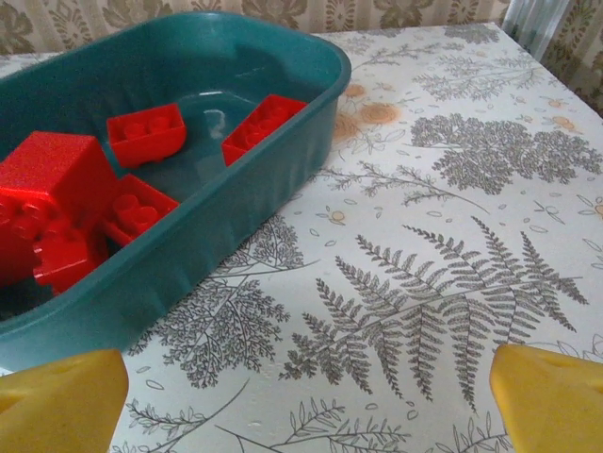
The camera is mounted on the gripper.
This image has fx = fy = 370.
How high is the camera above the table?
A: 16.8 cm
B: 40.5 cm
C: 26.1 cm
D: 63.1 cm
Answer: A
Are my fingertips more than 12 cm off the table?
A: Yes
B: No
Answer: B
